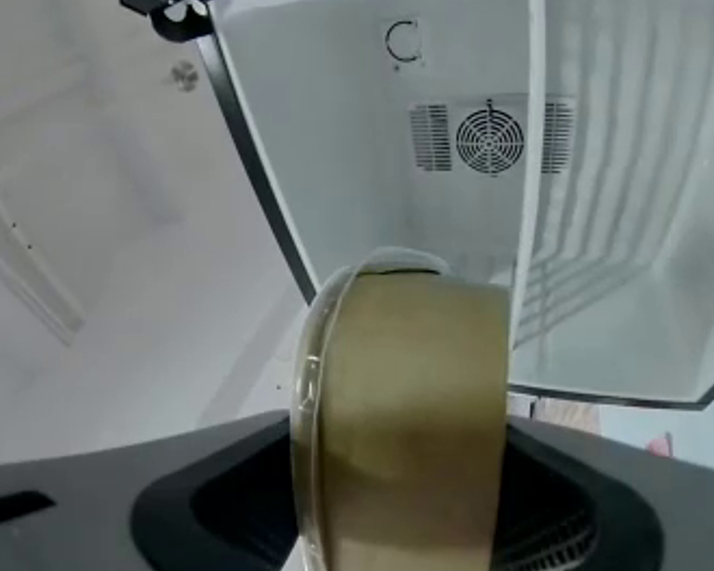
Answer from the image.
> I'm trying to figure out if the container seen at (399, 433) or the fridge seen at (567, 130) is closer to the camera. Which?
The nearer one is the container.
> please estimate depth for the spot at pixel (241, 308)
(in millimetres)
About 1709 mm.
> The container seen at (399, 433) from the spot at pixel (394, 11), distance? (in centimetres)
Just about 38.2 cm.
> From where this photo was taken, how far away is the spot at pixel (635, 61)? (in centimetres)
I'd estimate 20.7 cm.
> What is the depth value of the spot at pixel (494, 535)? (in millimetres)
That's 75 mm.
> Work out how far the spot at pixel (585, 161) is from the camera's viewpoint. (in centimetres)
It's roughly 30.5 cm from the lens.
